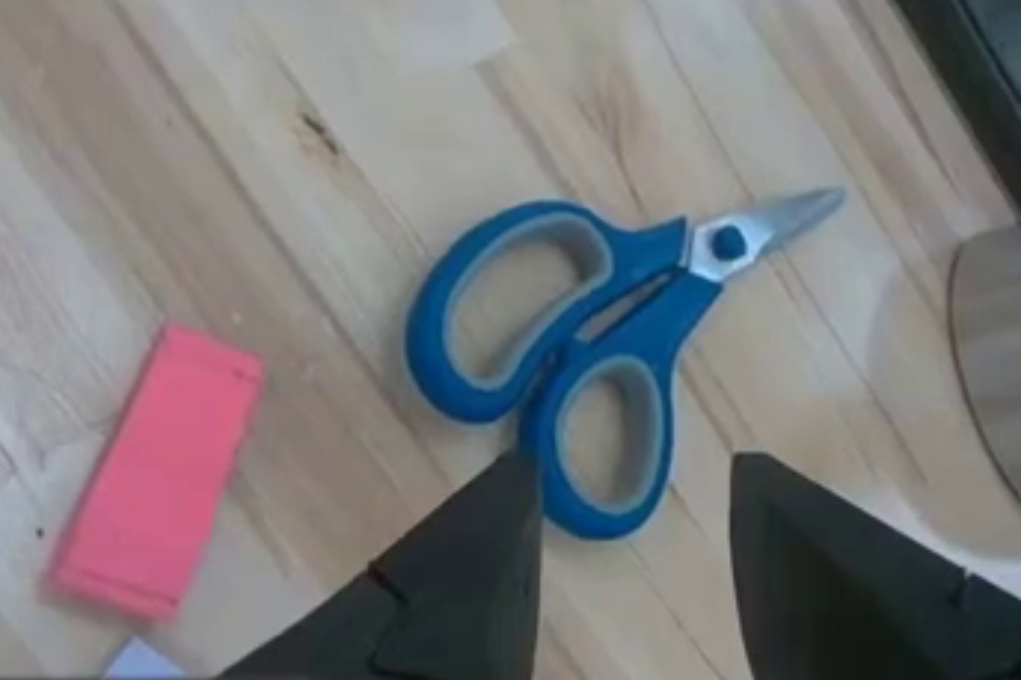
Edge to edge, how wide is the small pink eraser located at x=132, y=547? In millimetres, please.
19 millimetres.
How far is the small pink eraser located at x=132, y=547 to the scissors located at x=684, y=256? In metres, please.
0.16 metres.
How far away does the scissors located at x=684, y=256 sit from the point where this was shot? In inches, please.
10 inches.
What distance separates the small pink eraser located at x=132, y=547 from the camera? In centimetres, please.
15 centimetres.
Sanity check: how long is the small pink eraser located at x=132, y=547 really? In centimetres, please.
5 centimetres.
